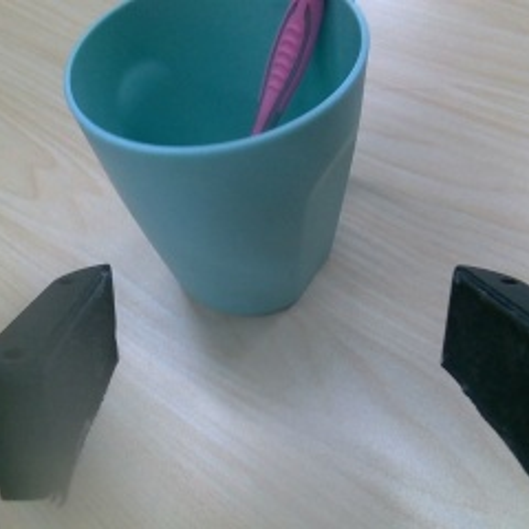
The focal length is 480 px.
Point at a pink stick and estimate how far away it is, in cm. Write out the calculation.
Location: (285, 60)
Opposite edges: (270, 61), (304, 72)
Apparent size = sqrt((304 - 270)^2 + (72 - 61)^2) = 36 px
Physical size ≈ 1.2 cm
Depth = focal length * physical size / apparent size = 480 * 1.2 / 36 = 16.0 cm
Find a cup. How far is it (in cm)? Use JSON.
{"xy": [223, 166], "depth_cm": 11.5}
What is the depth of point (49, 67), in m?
0.324
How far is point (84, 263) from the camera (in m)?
0.224
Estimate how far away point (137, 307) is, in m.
0.207
